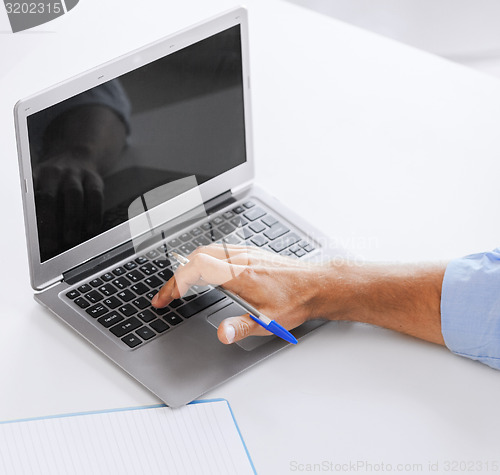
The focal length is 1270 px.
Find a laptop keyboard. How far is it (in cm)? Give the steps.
Pixel: (157, 267)
Edges: (93, 319), (281, 223)
Size in the image = √((281 − 93)² + (319 − 223)²) = 211 px
True size ≈ 21.2 cm
Distance = focal length × true size / size in the image = 1270 × 21.2 / 211 = 127.6 cm
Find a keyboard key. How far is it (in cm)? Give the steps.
Pixel: (200, 303)
Edges: (179, 314), (222, 293)
Size in the image = √((222 − 179)² + (314 − 293)²) = 48 px
True size ≈ 4.8 cm
Distance = focal length × true size / size in the image = 1270 × 4.8 / 48 = 127.0 cm
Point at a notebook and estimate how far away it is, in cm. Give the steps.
Pixel: (153, 203)
Edges: (150, 44), (168, 404)
Size in the image = √((168 − 150)² + (404 − 44)²) = 360 px
True size ≈ 36.4 cm
Distance = focal length × true size / size in the image = 1270 × 36.4 / 360 = 128.4 cm
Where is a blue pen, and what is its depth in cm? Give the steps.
Pixel: (248, 308)
Edges: (170, 252), (296, 343)
Size in the image = √((296 − 170)² + (343 − 252)²) = 155 px
True size ≈ 14.9 cm
Distance = focal length × true size / size in the image = 1270 × 14.9 / 155 = 122.1 cm
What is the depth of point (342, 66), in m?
1.658
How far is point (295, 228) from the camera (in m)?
1.360
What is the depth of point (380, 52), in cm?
168.5
